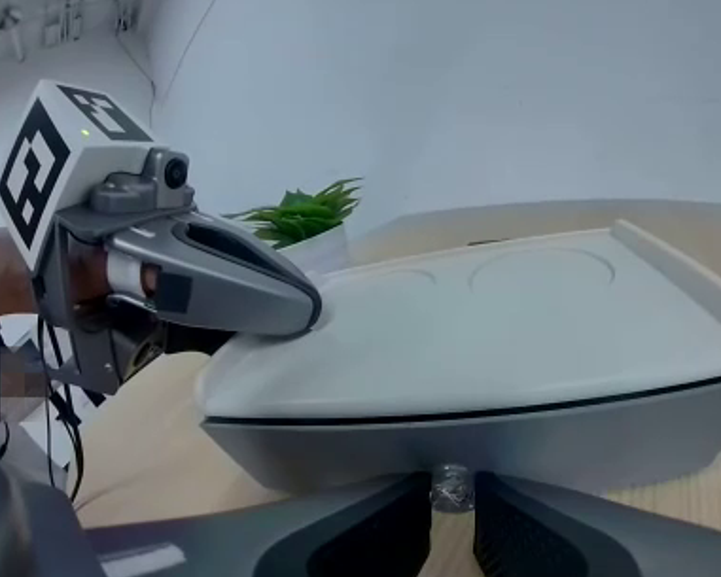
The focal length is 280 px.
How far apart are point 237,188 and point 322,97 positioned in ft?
2.804

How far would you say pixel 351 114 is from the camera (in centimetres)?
98.1

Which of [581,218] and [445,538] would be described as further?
[581,218]

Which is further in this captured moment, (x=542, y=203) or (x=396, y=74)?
(x=396, y=74)

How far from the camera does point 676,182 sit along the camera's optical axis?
0.385m

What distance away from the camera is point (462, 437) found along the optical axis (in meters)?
0.087

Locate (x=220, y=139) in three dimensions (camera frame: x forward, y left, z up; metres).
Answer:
(1.569, 0.804, 0.825)

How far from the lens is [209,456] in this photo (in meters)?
0.230

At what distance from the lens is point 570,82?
19.18 inches

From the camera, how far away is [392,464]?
3.89 inches

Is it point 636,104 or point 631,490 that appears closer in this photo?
point 631,490

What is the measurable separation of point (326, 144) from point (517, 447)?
1.233 metres

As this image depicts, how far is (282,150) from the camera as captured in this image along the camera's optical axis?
1.303 m

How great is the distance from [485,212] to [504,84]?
34.4cm

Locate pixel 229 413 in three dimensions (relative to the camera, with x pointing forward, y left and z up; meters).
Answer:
(0.122, 0.061, -0.052)

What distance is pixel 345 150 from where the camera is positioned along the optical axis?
107.5 centimetres

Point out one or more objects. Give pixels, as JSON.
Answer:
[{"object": "drawer knob", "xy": [451, 485]}]

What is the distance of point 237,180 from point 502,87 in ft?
4.798
